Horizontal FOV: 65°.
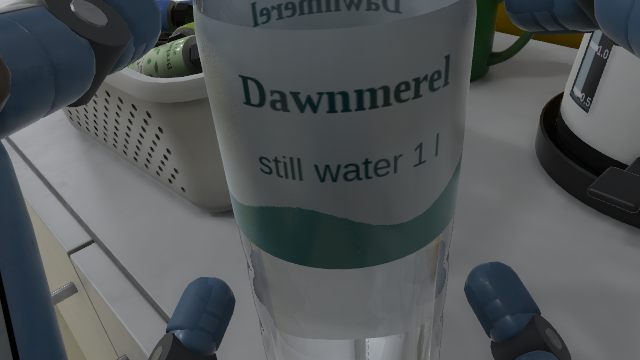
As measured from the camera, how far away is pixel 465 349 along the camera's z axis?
0.786 ft

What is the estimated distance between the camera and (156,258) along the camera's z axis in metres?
0.307

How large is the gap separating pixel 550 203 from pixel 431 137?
0.224 m

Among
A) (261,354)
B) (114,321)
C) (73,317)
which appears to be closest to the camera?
(261,354)

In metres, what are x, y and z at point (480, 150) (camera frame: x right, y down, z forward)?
(0.121, -0.022, 0.380)

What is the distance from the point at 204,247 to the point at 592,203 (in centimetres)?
24.2

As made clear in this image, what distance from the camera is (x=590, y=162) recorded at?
0.318 metres

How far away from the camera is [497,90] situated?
459 mm

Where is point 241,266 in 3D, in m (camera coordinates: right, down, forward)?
(-0.046, 0.051, 0.296)

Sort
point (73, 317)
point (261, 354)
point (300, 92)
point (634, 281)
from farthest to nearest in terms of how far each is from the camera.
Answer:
point (73, 317)
point (634, 281)
point (261, 354)
point (300, 92)

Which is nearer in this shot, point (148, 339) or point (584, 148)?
point (148, 339)

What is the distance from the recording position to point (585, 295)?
0.261 meters

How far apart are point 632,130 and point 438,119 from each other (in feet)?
0.700

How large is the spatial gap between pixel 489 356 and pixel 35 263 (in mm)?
218

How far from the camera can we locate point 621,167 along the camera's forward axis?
299mm

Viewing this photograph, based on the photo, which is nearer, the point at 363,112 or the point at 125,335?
the point at 363,112

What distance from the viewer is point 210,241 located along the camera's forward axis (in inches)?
12.47

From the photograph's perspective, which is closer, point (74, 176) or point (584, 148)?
point (584, 148)

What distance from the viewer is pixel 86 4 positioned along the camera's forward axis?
4.39 inches

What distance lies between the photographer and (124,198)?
36.2cm

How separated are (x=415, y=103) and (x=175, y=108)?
0.182 meters

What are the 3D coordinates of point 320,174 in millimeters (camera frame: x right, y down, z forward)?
(0, -1, 132)

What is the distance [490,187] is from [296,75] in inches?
10.10
